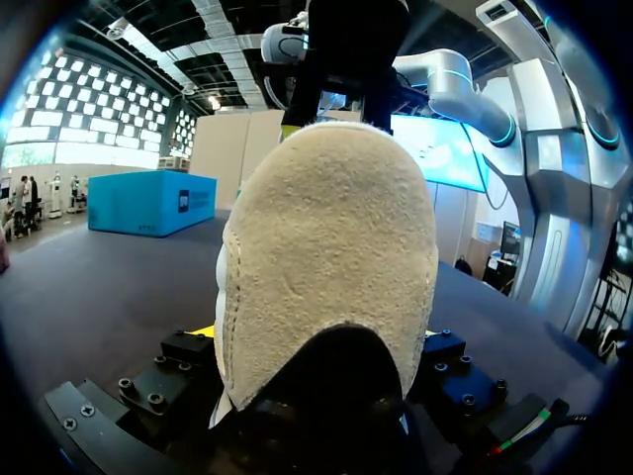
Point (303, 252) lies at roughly 59 mm from the camera.
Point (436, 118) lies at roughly 1495 mm from the camera.
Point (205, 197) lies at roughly 582 mm from the camera.
